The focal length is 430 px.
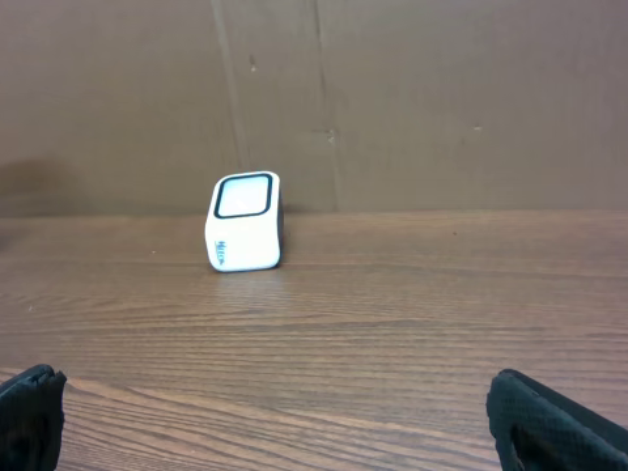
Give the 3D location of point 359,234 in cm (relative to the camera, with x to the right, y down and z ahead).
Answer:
(6.0, -0.1, 57.8)

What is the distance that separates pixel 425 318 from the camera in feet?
1.320

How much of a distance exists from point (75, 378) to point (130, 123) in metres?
0.455

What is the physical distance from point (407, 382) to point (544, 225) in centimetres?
32.0

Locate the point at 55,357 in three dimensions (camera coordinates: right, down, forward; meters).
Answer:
(-0.259, 0.123, 0.408)

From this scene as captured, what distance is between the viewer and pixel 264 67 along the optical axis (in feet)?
1.926

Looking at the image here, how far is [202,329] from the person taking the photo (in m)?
0.426

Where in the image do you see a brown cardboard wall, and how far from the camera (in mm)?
(397, 90), 560 mm

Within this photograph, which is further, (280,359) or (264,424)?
(280,359)

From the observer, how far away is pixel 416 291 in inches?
17.54

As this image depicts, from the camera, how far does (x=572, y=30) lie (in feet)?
1.598

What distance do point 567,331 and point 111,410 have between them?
384 mm

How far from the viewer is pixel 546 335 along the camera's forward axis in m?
0.366

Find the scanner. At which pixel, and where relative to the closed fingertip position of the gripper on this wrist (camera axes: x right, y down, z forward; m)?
(242, 224), offset (-0.079, -0.048, 0.408)

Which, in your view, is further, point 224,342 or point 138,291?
point 138,291

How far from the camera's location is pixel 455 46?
0.521m

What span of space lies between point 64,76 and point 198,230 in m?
0.354

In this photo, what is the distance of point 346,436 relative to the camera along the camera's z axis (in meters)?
0.297

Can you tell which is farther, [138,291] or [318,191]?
[318,191]
